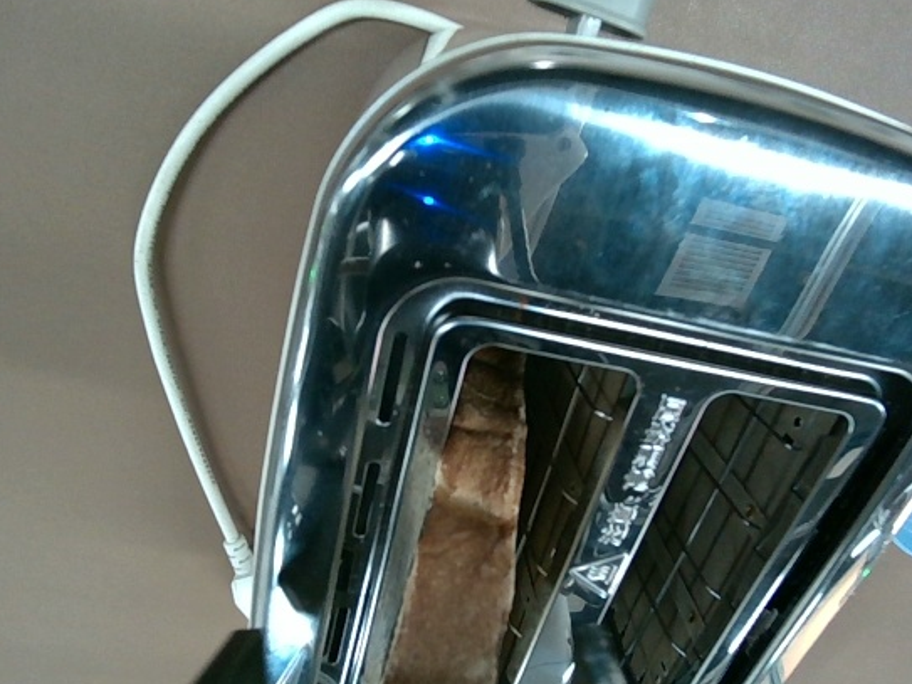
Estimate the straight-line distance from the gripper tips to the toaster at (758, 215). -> 0.125 m.
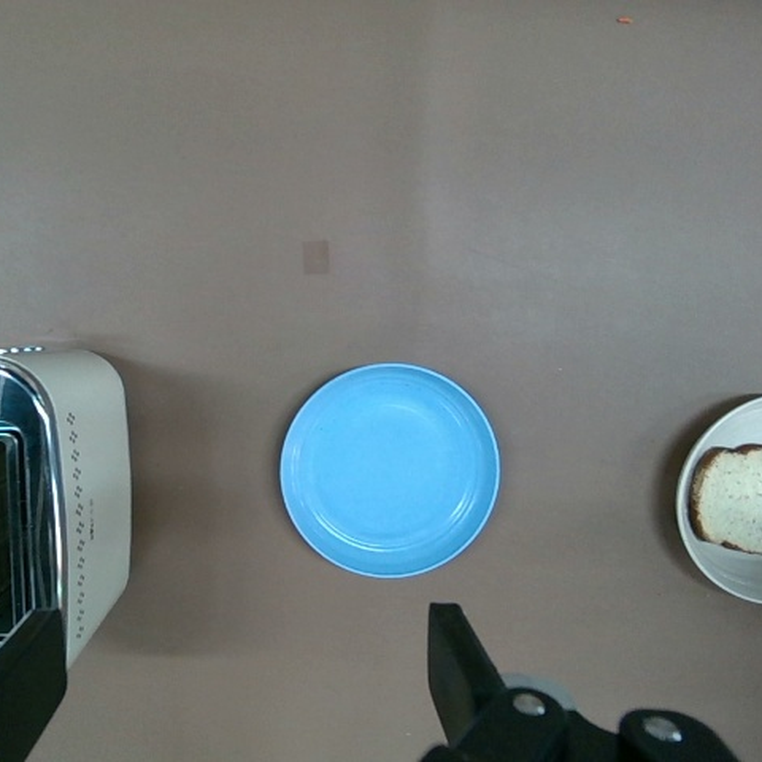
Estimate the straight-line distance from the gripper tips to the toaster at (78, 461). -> 0.309 m.
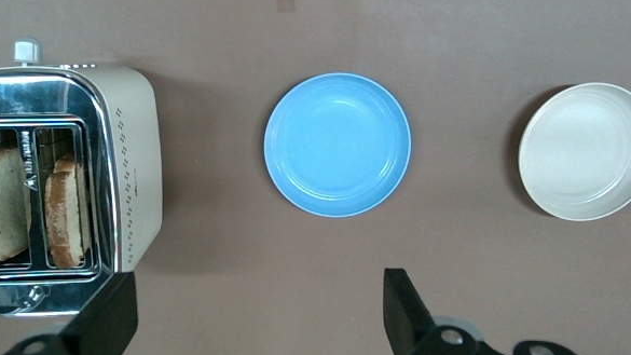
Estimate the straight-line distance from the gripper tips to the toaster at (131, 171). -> 0.322 m.
